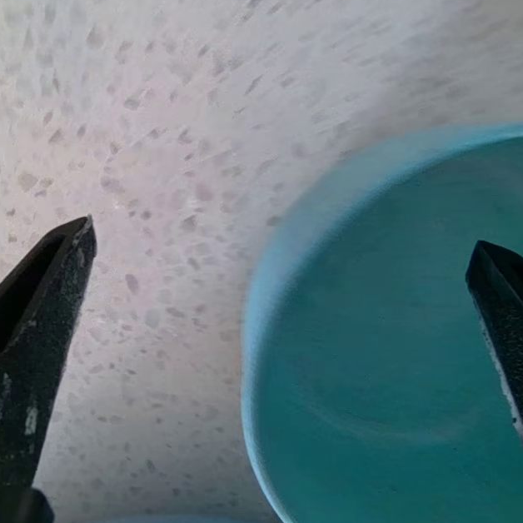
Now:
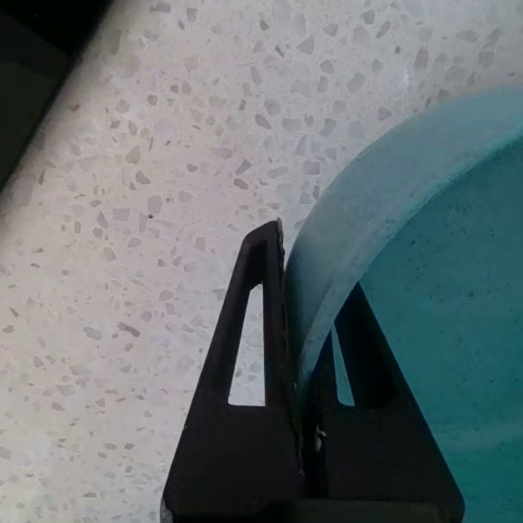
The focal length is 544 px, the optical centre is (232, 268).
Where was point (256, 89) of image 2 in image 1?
out of view
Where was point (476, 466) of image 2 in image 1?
[297, 349]
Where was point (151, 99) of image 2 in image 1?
out of view
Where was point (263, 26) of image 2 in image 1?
out of view
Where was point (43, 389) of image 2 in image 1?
out of view
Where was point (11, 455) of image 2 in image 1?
out of view
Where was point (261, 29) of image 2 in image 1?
out of view
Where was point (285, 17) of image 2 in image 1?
out of view
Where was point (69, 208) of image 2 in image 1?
out of view
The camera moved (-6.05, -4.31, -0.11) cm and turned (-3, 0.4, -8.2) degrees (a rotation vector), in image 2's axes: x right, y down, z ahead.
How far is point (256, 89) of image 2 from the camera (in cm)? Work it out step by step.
Match in image 1: out of view, so can't triangulate
Depth by eye: about 13.1 cm
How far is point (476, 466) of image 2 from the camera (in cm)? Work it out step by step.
Match in image 1: (297, 349)
Lens distortion: small
With the camera's turn undone = (297, 349) rotated by (3, -0.4, 8.2) degrees = (283, 328)
Parallax in x = 283 - 476 = -193 px
Pixels from centre = 283 - 232 = 51 px
Depth = (focal length * move right - pixels from centre * move ahead) / parallax = (544 * (-6.05) - 51 * (-0.11)) / (-193) = (-3291.2 - (-5.61)) / (-193) = -3285.59 / (-193) = 17.0 cm
